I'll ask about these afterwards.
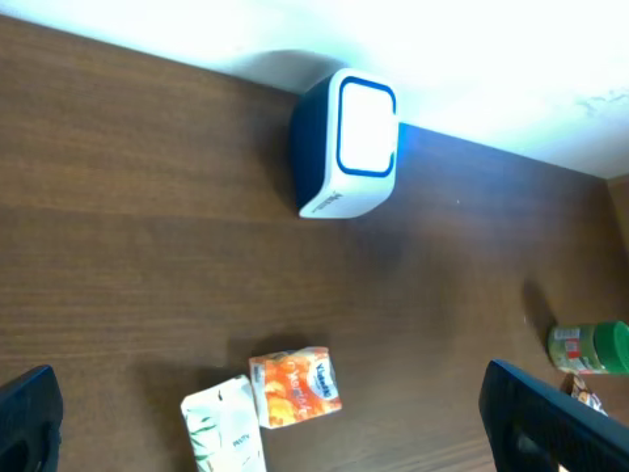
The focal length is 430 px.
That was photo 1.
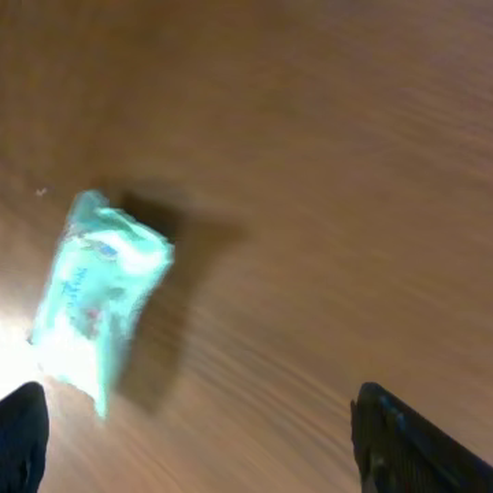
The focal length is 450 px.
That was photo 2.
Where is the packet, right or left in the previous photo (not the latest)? left
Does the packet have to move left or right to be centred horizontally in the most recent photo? right
